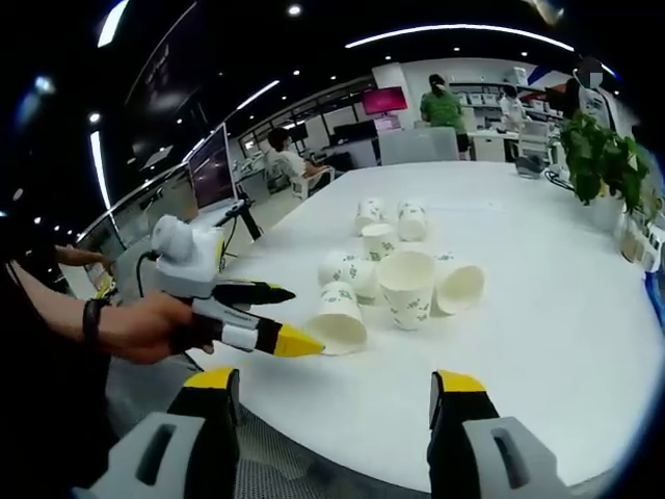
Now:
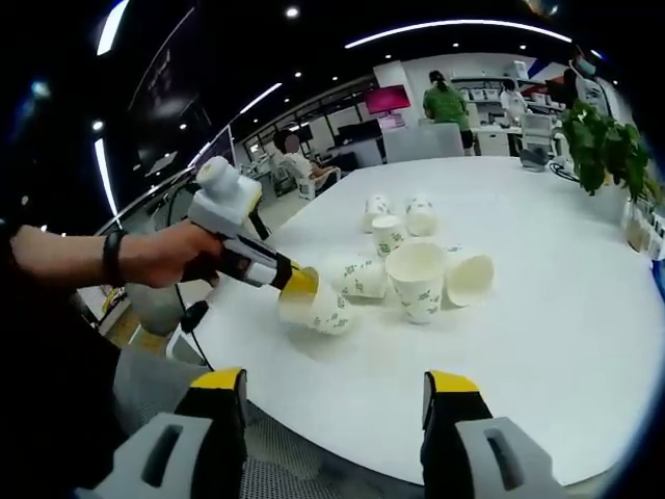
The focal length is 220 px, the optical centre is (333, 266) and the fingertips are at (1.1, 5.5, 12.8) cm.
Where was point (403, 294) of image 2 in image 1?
[392, 302]
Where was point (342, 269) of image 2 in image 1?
[331, 273]
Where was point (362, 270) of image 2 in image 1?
[351, 275]
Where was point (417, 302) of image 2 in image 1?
[406, 310]
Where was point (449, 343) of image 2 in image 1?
[437, 350]
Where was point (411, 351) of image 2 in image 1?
[401, 357]
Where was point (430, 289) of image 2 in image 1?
[420, 298]
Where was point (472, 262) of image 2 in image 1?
[462, 272]
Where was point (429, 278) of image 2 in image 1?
[419, 287]
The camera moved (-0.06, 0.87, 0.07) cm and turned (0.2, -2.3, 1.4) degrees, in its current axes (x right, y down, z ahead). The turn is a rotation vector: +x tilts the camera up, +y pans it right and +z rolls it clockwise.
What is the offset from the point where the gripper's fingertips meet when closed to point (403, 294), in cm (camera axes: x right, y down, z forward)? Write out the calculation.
In image 1: (392, 302)
Lens distortion: small
With the camera's turn undone = (392, 302) rotated by (-0.2, 2.3, -1.4) degrees = (402, 302)
Shift in y = 302 - 294 = 8 px, too small to triangulate
Estimated depth ≈ 24.4 cm
Right of the camera ≈ 8.2 cm
Down from the camera ≈ 3.2 cm
From the fingertips = (right, down, depth) - fingertips = (8.2, 3.2, 24.4) - (1.1, 5.5, 12.8) = (7.1, -2.3, 11.6) cm
If I closed now, would that point be between the fingertips? no
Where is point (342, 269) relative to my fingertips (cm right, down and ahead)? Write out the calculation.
In image 1: (331, 273)
Lens distortion: small
With the camera's turn undone = (331, 273) rotated by (-0.2, 2.3, -1.4) degrees = (340, 274)
Shift in y = 274 - 269 = 5 px, too small to triangulate
Estimated depth ≈ 31.8 cm
Right of the camera = (x - centre x) · depth / focal length = (342 - 333) · 31.8 / 220 = 1.3 cm
Down from the camera = (y - centre y) · depth / focal length = (269 - 266) · 31.8 / 220 = 0.4 cm
From the fingertips = (right, down, depth) - fingertips = (1.3, 0.4, 31.8) - (1.1, 5.5, 12.8) = (0.2, -5.1, 19.0) cm
If I closed now, would that point be between the fingertips? no
